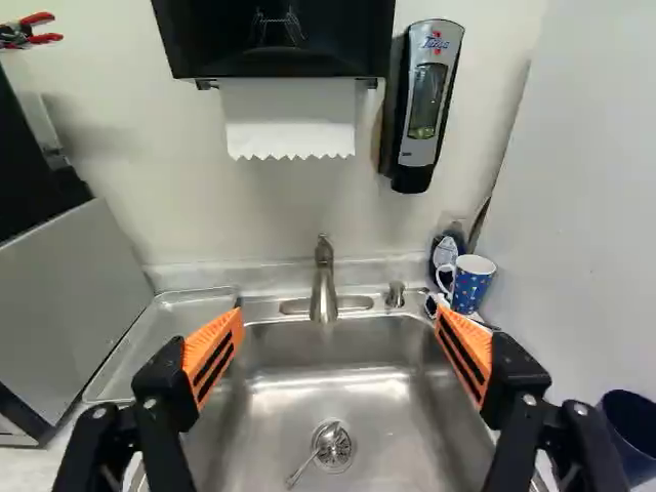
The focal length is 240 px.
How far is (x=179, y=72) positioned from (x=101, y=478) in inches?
16.33

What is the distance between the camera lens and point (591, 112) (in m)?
0.359

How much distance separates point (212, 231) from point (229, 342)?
0.582 meters

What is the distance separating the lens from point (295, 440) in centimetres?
59.4

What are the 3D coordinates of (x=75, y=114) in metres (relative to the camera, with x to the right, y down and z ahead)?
(-0.555, -0.299, 0.494)

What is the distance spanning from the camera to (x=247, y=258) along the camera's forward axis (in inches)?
28.17

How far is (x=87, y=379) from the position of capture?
470mm

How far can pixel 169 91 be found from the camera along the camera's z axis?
493mm

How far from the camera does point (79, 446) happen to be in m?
0.085

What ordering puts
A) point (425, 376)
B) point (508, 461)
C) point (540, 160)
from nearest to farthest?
point (508, 461)
point (540, 160)
point (425, 376)

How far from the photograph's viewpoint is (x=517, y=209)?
52.5 cm

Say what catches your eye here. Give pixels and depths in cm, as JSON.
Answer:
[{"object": "blue patterned mug", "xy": [473, 284], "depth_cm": 59.0}, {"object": "rectangular stainless-steel sink", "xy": [272, 436], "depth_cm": 59.9}, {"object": "faucet", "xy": [324, 287], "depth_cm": 44.1}, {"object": "metal tray", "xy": [174, 316], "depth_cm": 66.5}]

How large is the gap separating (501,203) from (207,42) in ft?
2.059

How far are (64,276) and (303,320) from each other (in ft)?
1.586

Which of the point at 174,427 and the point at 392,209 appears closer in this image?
the point at 174,427

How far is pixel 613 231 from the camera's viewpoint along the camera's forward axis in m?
0.340

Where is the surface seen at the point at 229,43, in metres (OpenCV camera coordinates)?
(-0.136, -0.266, 0.300)

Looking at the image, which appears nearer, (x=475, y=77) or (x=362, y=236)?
(x=475, y=77)
